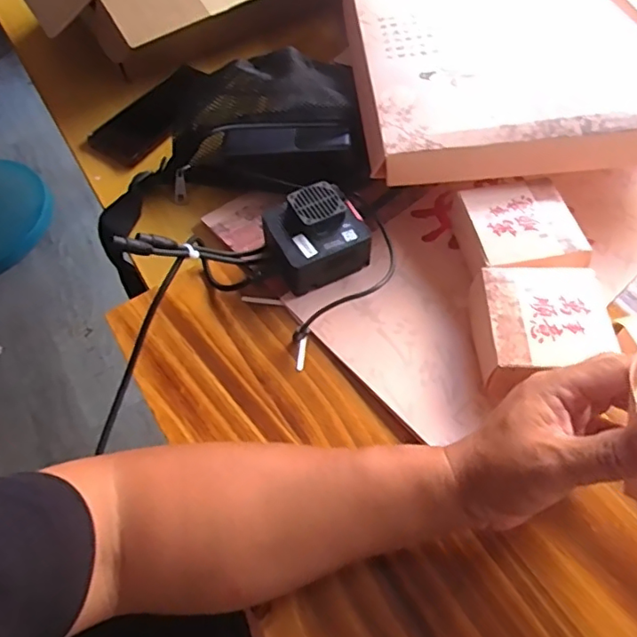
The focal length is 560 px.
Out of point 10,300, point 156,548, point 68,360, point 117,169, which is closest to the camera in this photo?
point 156,548

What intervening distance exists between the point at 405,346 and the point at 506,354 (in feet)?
0.294

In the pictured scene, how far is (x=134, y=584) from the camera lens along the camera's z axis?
1.105ft

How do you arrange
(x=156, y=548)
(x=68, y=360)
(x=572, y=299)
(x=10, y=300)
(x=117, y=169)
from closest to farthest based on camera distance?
(x=156, y=548)
(x=572, y=299)
(x=117, y=169)
(x=68, y=360)
(x=10, y=300)

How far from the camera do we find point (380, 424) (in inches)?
17.13

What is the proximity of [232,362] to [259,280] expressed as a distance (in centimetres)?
7.3

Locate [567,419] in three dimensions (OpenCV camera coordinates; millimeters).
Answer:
(140, 55, 329)

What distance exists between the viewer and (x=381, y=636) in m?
0.371

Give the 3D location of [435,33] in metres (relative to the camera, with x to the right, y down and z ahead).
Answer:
(0.120, -0.291, 0.542)

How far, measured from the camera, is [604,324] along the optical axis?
41.1 cm

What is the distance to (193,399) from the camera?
458mm

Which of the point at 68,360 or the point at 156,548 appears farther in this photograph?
the point at 68,360

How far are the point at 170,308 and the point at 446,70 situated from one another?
1.108 feet

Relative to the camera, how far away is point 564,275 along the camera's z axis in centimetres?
43.4

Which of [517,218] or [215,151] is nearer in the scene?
[517,218]

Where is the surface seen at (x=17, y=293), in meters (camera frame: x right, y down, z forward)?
(-0.820, -0.073, 1.547)

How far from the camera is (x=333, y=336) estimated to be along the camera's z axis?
0.472 meters

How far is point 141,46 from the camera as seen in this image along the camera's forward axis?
58.4 cm

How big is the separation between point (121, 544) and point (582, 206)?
47.7cm

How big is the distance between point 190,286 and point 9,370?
1.130m

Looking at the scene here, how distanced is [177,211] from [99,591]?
0.356 meters

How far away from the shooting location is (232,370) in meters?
0.470

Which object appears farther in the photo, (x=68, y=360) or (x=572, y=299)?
(x=68, y=360)
